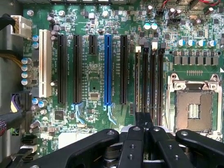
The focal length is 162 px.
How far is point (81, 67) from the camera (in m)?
0.214
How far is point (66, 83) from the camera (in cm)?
21.4
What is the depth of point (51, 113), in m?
0.217
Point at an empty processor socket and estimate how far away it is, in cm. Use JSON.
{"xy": [196, 108], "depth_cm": 21.8}
